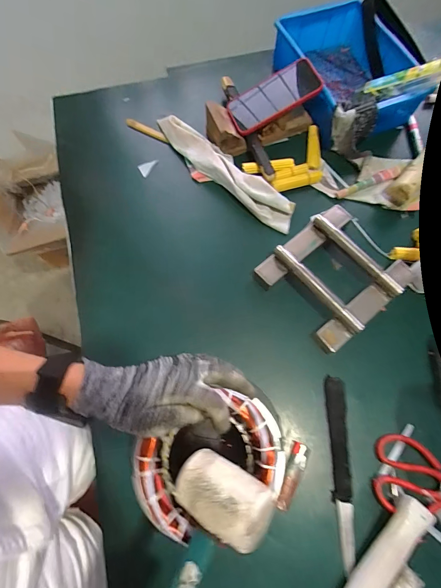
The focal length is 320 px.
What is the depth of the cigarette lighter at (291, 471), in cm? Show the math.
Opposite edges: (302, 443), (283, 511)
Physical span ≈ 9.7 cm
Apparent span = √((302 − 283)² + (511 − 443)²) = 71 px
Distance from the camera = focal length × physical span ÷ apparent span = 320 × 9.7 ÷ 71 = 43.7 cm
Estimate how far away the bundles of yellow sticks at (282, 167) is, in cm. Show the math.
Opposite edges: (242, 171), (317, 129)
Physical span ≈ 16.6 cm
Apparent span = √((317 − 242)² + (171 − 129)²) = 86 px
Distance from the camera = focal length × physical span ÷ apparent span = 320 × 16.6 ÷ 86 = 61.8 cm
